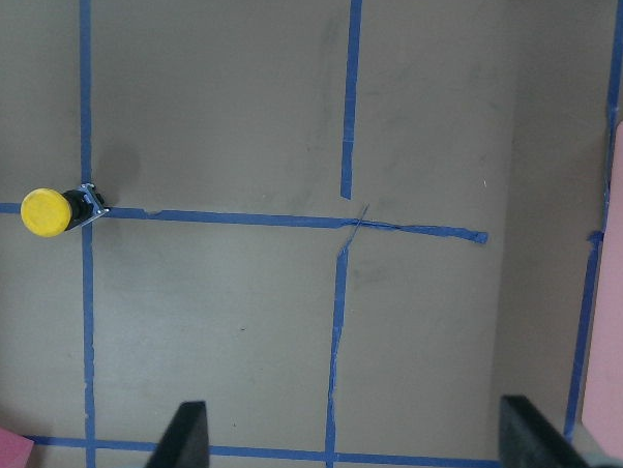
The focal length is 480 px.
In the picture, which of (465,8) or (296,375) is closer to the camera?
(465,8)

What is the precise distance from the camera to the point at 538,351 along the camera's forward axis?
1.532ft

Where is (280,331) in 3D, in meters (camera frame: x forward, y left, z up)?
(0.471, 0.030, -0.096)

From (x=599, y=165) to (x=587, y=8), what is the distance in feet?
0.456

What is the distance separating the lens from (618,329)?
0.416 metres

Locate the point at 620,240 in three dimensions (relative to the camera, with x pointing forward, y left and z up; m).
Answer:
(0.421, -0.272, -0.006)

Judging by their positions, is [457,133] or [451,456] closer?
[457,133]

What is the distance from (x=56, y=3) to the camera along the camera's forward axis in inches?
17.00

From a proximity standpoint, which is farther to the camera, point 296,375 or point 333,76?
point 296,375

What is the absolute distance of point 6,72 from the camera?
441mm

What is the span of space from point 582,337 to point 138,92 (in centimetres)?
48.0

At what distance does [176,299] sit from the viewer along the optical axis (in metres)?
0.469

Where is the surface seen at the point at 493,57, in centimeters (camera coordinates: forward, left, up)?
(43.0, -16.3, 15.8)

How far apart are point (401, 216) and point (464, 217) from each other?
2.32 inches

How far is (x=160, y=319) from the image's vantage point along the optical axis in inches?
18.58

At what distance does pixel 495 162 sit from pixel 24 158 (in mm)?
439

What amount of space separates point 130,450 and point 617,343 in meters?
0.476

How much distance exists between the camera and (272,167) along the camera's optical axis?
44.9cm

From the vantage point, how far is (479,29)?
0.427 meters

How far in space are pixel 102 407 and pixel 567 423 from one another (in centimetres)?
46.6

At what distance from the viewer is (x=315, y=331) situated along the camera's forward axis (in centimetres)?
47.0
